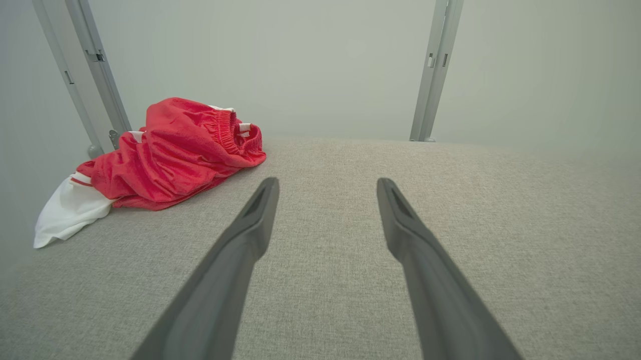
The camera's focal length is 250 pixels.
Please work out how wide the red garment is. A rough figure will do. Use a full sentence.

Measured across, the red garment comes to 20 centimeters.

